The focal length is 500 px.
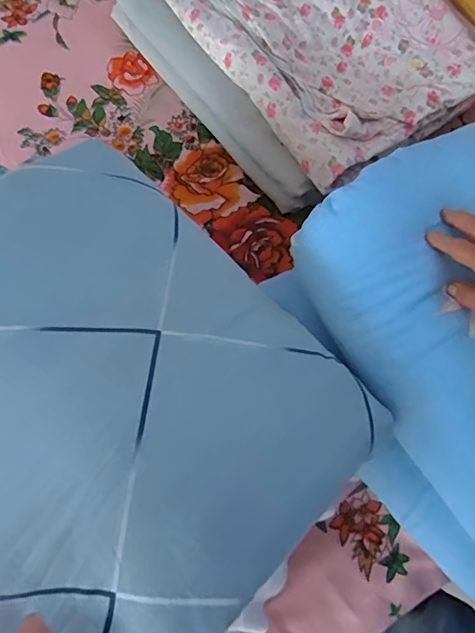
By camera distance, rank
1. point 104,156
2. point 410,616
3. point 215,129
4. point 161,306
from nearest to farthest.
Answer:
point 161,306 < point 104,156 < point 410,616 < point 215,129

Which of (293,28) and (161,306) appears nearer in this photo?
(161,306)

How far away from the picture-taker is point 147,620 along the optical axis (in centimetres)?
41.3

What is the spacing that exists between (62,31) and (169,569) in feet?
2.971

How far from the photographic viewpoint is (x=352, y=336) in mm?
548

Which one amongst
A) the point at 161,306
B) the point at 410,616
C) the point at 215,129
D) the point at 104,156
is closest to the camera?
the point at 161,306

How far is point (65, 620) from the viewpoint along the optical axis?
0.416 metres

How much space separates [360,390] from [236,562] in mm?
200

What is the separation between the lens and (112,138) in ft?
2.756

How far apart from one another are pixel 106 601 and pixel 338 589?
0.387m

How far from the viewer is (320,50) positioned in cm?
76.0

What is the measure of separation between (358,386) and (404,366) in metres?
0.055

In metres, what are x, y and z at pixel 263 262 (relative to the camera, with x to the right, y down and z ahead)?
(0.042, -0.091, 0.791)

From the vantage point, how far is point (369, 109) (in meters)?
0.738

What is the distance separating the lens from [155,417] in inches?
17.38

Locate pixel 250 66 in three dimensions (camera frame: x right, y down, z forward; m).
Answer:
(0.020, -0.387, 0.724)

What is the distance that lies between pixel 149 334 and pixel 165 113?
53.4 cm

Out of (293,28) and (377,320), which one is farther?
(293,28)

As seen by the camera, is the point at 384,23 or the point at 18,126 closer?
the point at 384,23

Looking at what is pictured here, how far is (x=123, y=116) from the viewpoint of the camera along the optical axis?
846mm

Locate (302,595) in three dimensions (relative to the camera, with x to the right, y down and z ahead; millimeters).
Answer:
(85, 357, 697)

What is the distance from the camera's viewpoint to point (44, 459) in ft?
1.382

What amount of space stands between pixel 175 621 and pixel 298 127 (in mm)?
606
